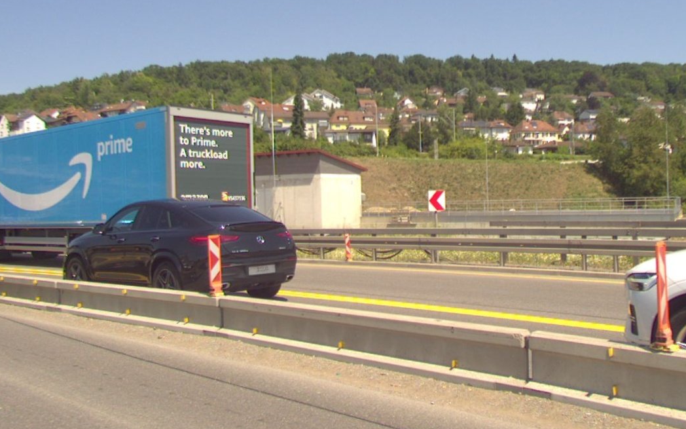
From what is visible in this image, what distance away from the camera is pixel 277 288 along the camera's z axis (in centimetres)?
938

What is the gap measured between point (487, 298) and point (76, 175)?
43.3ft

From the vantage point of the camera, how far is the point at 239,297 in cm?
929

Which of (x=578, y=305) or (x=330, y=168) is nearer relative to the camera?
(x=578, y=305)

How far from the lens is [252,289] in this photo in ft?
29.9

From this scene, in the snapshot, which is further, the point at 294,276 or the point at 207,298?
the point at 294,276

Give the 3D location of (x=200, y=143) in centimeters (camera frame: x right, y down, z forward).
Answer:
(-335, -164, 1586)

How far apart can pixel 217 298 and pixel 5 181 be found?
17096mm

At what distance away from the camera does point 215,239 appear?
7820mm

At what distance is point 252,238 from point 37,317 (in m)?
3.48

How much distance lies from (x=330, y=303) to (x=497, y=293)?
8.98 feet

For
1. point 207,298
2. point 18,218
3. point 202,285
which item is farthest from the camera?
point 18,218

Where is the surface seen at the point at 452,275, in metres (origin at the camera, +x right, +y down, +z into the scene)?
(2.30, 1.24, 13.52)

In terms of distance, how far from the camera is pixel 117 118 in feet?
56.9

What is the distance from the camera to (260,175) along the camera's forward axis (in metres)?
17.2

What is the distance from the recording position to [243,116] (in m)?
16.8

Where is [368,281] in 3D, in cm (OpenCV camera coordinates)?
(55, 132, 1319)

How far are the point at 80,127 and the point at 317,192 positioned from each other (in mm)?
19287

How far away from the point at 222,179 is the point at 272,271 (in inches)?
294

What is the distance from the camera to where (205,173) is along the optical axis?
1600cm

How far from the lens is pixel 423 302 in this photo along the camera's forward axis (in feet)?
32.9

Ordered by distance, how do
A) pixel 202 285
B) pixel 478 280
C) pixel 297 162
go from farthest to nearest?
pixel 297 162, pixel 478 280, pixel 202 285

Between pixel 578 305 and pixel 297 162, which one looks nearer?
pixel 578 305
